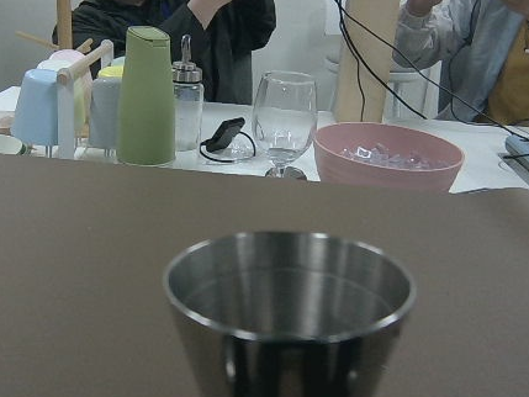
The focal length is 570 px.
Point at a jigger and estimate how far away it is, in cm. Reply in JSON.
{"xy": [307, 374], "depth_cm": 13.8}
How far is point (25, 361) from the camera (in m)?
0.324
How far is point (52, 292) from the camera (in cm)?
38.8
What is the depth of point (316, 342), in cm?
13.8
